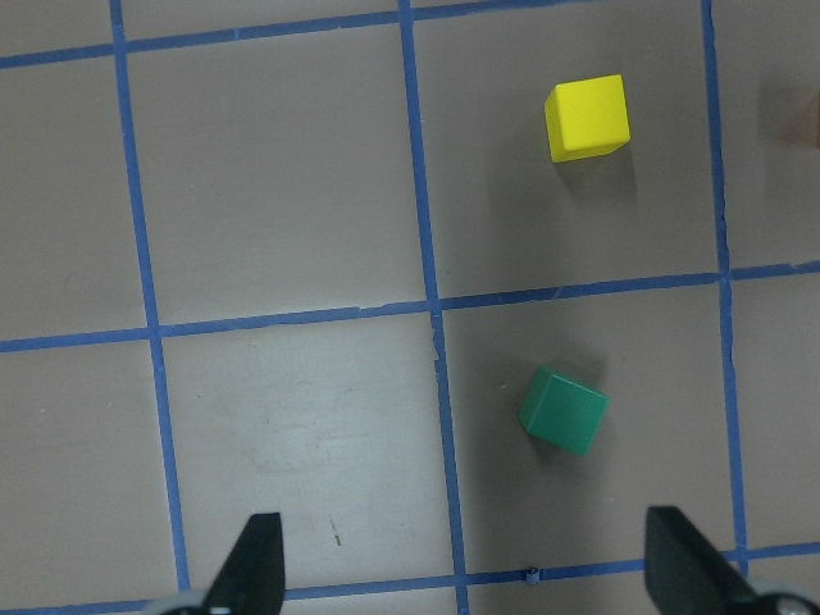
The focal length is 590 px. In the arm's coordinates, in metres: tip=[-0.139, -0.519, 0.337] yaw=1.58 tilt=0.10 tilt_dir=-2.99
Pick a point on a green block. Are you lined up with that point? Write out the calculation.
Green block: at (561, 413)
Where the gripper would land: (438, 372)
Offset right in the picture ≈ 0.094 m
Offset up in the picture ≈ -0.027 m
Picture right, in the arm's axes = (cos(yaw), sin(yaw)) = (cos(1.58), sin(1.58)) = (-0.009, 1.000)
Picture up, in the arm's axes = (-sin(yaw), cos(yaw)) = (-1.000, -0.009)
Move = offset right × picture right + offset up × picture up = 0.094 × (-0.009, 1.000) + (-0.027) × (-1.000, -0.009) = (0.026, 0.094) m
Goal = tip + move = (-0.139, -0.519) + (0.026, 0.094) = (-0.113, -0.425) m
Distance to move = √(0.026² + 0.094²) = 0.098 m
Lined up (within 0.02 m)? 0.098 ≥ 0.02, so no
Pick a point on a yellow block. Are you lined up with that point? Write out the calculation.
Yellow block: at (587, 122)
Where the gripper would land: (438, 372)
Offset right in the picture ≈ 0.116 m
Offset up in the picture ≈ 0.193 m
Picture right, in the arm's axes = (cos(yaw), sin(yaw)) = (cos(1.58), sin(1.58)) = (-0.009, 1.000)
Picture up, in the arm's axes = (-sin(yaw), cos(yaw)) = (-1.000, -0.009)
Move = offset right × picture right + offset up × picture up = 0.116 × (-0.009, 1.000) + 0.193 × (-1.000, -0.009) = (-0.194, 0.114) m
Goal = tip + move = (-0.139, -0.519) + (-0.194, 0.114) = (-0.333, -0.405) m
Distance to move = √((-0.194)² + 0.114²) = 0.225 m
Lined up (within 0.02 m)? 0.225 ≥ 0.02, so no
